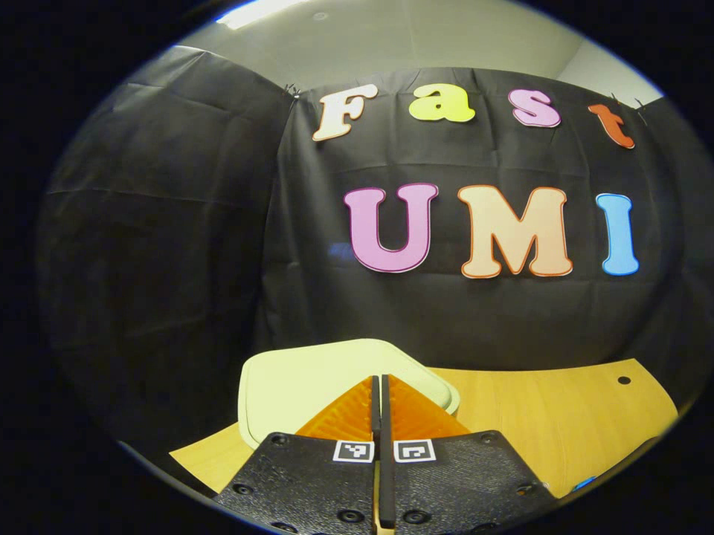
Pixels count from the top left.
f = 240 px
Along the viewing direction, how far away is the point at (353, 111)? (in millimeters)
718 mm
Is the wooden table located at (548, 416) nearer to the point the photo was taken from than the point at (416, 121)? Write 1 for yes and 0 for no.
1
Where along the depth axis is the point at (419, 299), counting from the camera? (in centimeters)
66.1 cm
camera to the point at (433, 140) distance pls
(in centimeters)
60.7 cm
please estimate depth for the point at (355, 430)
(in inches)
3.2 in
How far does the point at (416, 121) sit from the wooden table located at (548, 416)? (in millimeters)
1047 mm
